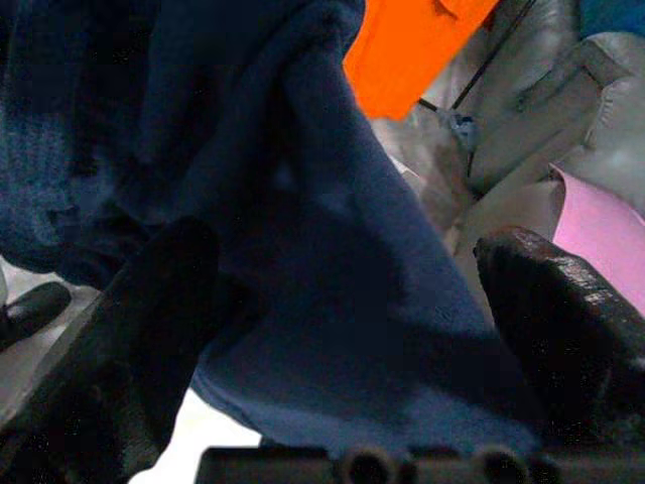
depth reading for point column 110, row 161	11 centimeters
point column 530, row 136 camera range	94 centimeters
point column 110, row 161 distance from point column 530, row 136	101 centimeters
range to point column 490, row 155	106 centimeters
